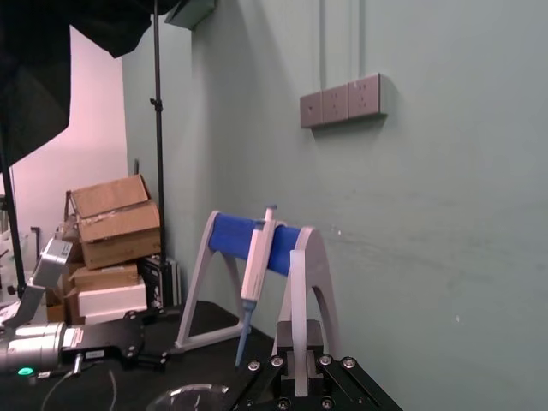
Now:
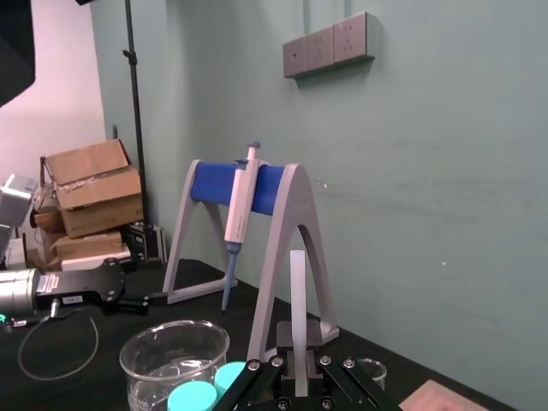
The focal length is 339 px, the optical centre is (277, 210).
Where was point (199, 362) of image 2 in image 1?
out of view
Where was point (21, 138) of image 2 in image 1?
[50, 171]
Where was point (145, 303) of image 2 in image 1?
[162, 360]
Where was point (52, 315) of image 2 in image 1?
[75, 371]
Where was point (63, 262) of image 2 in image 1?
[80, 294]
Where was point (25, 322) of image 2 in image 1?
[48, 373]
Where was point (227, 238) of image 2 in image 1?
[243, 295]
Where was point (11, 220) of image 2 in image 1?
[47, 281]
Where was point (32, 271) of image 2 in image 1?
[60, 324]
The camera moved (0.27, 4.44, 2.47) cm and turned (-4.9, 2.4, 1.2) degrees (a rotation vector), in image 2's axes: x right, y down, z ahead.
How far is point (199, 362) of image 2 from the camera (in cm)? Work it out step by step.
Same point in image 1: out of view, so can't triangulate
Depth ≈ 33.4 cm
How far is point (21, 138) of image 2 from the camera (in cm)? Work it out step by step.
Same point in image 1: (50, 171)
Lens distortion: small
Without the rotation = (50, 171) rotated by (4.9, -2.4, -1.2) degrees = (24, 145)
Shift in y = 145 − 138 = 7 px, too small to triangulate
Depth ≈ 207.0 cm
